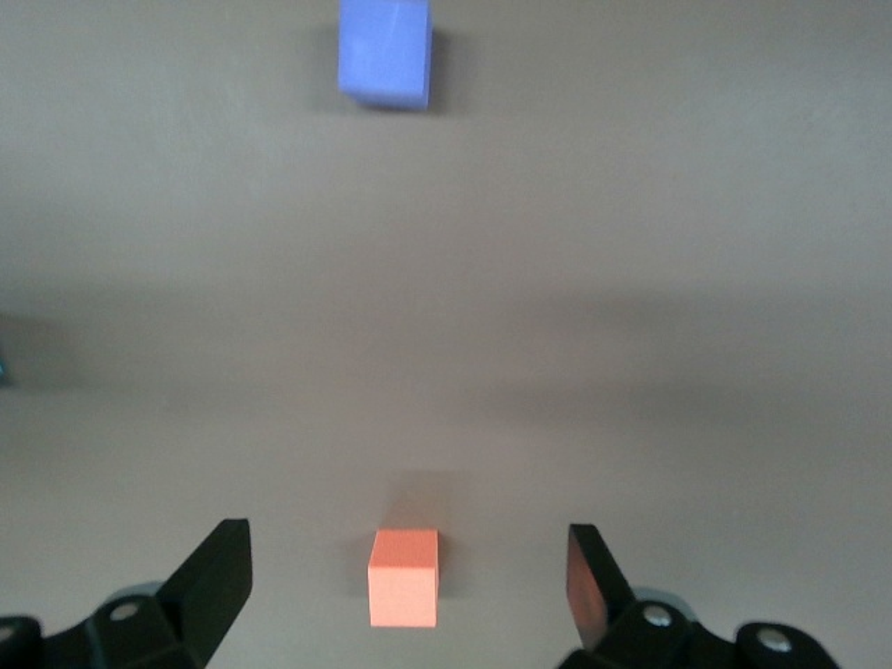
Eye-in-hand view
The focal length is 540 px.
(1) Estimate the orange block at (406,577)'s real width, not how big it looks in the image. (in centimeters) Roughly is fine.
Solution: 6
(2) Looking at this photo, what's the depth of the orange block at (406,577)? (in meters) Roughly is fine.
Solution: 0.48
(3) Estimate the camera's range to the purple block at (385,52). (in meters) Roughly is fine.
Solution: 0.36
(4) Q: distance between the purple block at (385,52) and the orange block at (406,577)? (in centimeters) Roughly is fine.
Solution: 43
